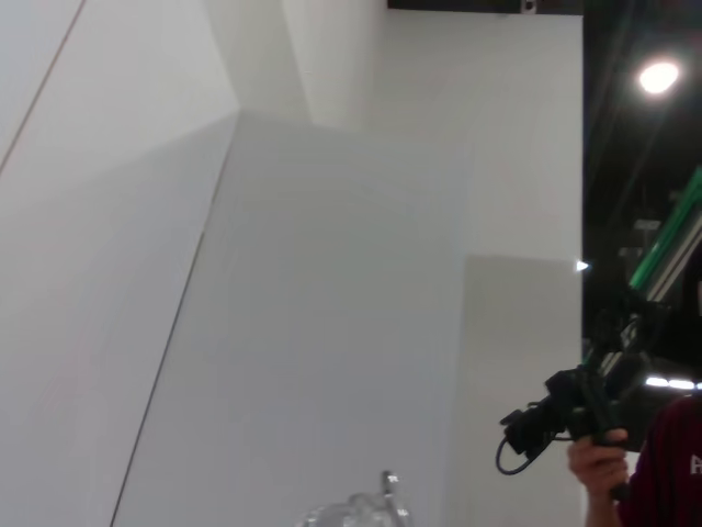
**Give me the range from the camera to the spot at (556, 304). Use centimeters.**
Approximately 206 centimeters.

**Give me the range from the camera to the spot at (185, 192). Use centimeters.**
Approximately 93 centimeters.

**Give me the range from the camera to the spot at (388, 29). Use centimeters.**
Approximately 264 centimeters.

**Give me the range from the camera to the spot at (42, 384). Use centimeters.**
Approximately 64 centimeters.

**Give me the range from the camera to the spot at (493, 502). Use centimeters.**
Approximately 182 centimeters.

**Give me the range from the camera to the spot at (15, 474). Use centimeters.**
Approximately 62 centimeters.

